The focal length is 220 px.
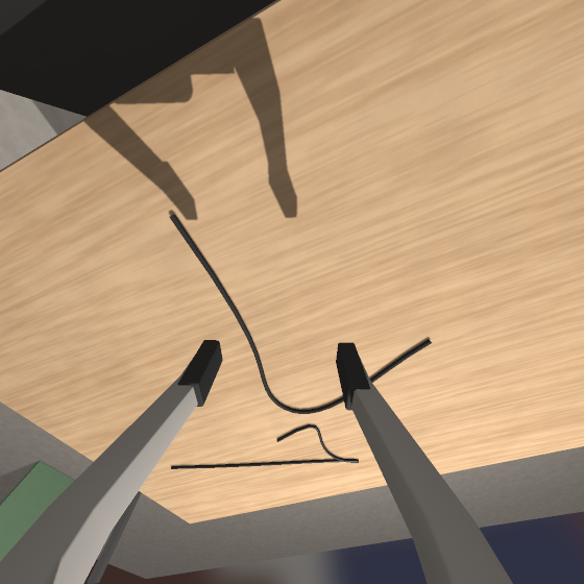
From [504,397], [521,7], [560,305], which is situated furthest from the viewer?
[504,397]

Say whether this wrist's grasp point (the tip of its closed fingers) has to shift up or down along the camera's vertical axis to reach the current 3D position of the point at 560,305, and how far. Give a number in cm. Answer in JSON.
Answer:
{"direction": "up", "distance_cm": 2.2}

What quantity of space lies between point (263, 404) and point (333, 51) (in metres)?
0.35

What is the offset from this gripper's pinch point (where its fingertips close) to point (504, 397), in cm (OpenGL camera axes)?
(29.6, -10.8, -16.6)

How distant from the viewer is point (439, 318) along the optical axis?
0.778 ft

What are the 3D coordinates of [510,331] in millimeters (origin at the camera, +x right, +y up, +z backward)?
(245, -44, -246)

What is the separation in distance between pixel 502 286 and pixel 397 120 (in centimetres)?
18.9

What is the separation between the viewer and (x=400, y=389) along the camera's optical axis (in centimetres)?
28.8

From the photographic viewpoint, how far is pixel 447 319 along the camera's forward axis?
0.781 feet

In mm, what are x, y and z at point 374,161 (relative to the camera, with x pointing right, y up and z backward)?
(64, 101, -170)

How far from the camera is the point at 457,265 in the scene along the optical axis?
0.21 m

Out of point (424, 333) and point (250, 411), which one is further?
point (250, 411)

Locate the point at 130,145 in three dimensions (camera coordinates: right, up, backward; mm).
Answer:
(-120, 109, -164)

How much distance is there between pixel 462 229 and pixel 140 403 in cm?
42.2

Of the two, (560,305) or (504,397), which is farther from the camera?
(504,397)

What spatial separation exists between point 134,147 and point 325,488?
0.56 m

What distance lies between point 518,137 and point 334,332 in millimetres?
217

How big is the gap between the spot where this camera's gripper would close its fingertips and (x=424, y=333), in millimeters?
195

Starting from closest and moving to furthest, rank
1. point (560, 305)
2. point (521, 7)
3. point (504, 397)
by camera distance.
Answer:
1. point (521, 7)
2. point (560, 305)
3. point (504, 397)

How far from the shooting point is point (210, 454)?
35.3 centimetres

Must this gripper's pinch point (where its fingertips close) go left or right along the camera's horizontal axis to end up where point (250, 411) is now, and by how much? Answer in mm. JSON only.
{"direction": "left", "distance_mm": 50}

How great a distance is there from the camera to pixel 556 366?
0.891 feet

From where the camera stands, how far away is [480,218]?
190 millimetres

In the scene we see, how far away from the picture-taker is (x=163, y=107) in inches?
6.05

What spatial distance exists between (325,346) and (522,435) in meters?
0.36

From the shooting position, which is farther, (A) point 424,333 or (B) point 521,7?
(A) point 424,333

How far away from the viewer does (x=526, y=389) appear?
290 mm
